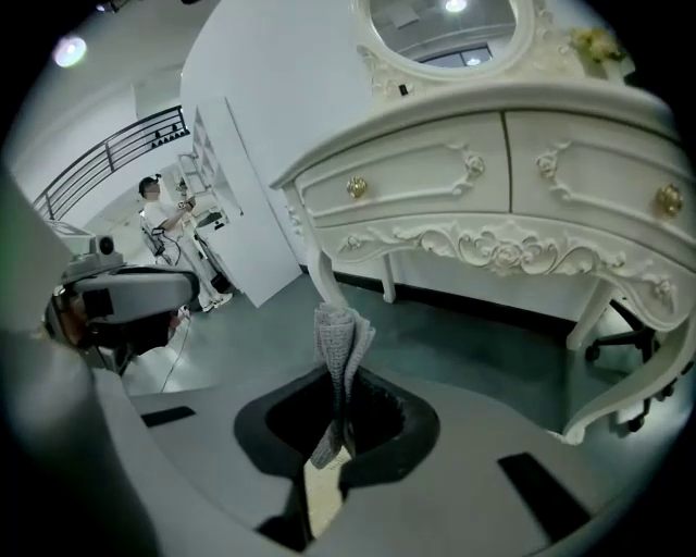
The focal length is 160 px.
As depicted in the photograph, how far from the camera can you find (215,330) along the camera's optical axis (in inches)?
52.08

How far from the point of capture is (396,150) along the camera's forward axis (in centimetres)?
17.6

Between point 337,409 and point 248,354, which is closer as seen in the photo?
point 337,409

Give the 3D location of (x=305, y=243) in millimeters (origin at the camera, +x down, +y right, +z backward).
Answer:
(-110, -119, -461)

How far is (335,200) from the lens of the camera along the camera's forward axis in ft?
0.90

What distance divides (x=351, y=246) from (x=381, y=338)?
608 millimetres

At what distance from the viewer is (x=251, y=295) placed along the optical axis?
132.8 centimetres

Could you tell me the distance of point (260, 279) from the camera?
135.8cm

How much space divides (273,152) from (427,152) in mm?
1133

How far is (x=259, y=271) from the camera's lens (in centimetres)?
134.1

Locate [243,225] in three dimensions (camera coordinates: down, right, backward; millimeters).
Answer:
(-451, -840, -1176)

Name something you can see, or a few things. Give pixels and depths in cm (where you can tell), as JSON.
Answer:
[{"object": "seat", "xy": [319, 498]}, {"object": "person", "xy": [152, 202]}, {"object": "cloth", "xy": [340, 347], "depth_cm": 9.5}]

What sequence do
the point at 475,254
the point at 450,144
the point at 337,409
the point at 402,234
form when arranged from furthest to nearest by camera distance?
the point at 402,234 > the point at 475,254 > the point at 450,144 > the point at 337,409

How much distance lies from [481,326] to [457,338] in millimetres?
133

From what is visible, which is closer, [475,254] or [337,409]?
[337,409]

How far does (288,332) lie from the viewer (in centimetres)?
102.8

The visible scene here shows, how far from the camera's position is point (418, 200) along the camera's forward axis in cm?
20.5

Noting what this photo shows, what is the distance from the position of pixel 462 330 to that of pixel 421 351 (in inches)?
8.70
